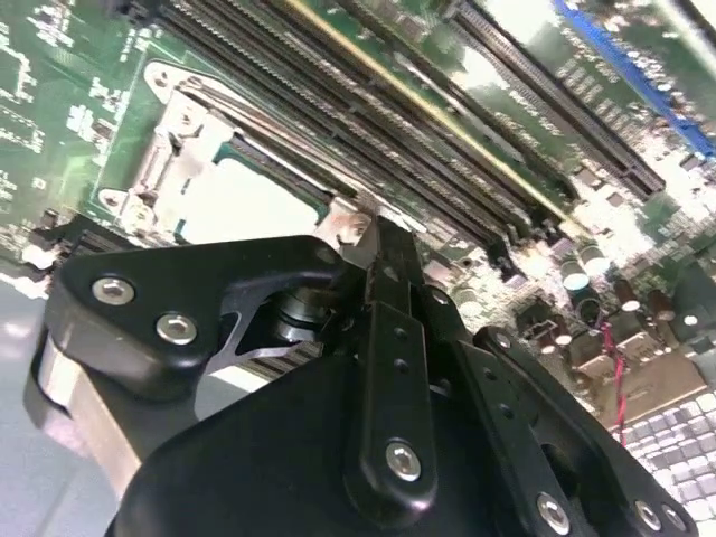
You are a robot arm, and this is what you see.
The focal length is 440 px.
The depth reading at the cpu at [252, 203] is 6 in.
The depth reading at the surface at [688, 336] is 7 in.
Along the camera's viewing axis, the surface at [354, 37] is 5 in out.
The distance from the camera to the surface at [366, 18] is 5 in.
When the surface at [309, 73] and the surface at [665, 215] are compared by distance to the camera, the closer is the surface at [309, 73].
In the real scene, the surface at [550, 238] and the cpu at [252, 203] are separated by 4 in, point to point.
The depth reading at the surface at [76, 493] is 6 in.
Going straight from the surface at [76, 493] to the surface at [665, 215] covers 9 in.
